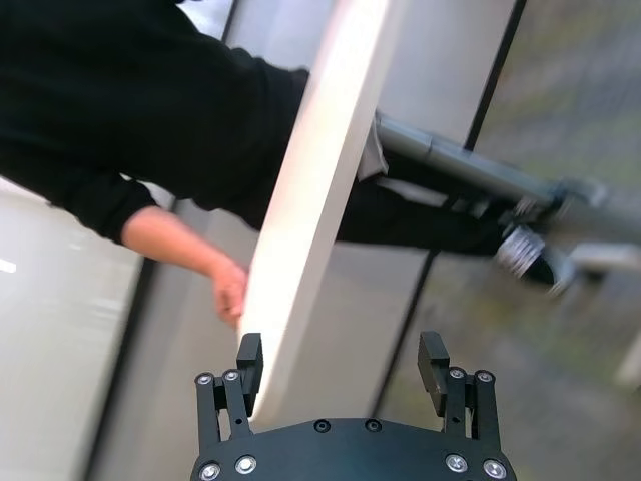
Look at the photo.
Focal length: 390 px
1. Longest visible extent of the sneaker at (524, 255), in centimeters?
18.7 centimeters
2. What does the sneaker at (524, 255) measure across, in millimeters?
102 millimeters
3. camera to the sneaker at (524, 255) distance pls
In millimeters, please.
994 millimeters
